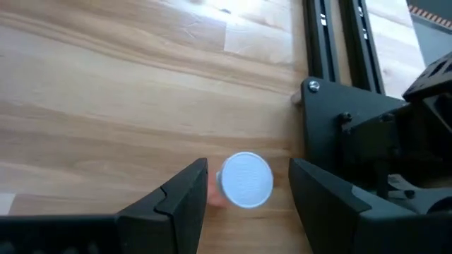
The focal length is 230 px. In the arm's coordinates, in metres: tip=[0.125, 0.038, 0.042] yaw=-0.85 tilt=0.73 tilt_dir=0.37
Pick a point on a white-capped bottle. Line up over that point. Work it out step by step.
White-capped bottle: pixel (246, 180)
Where the gripper would land: (250, 167)
Error right in the picture: about -0.002 m
Error up in the picture: about -0.007 m
Picture right, in the arm's axes = (cos(yaw), sin(yaw)) = (cos(-0.85), sin(-0.85)) = (0.660, -0.751)
Picture up, in the arm's axes = (-sin(yaw), cos(yaw)) = (0.751, 0.660)
Move = error right * picture right + error up * picture up = -0.002 * (0.660, -0.751) + (-0.007) * (0.751, 0.660) = (-0.007, -0.003) m
Goal = tip + move = (0.125, 0.038) + (-0.007, -0.003) = (0.118, 0.035) m
Distance to move = sqrt((-0.007)^2 + (-0.003)^2) = 0.008 m
Lined up already (within 0.02 m)? 0.008 < 0.02, so yes
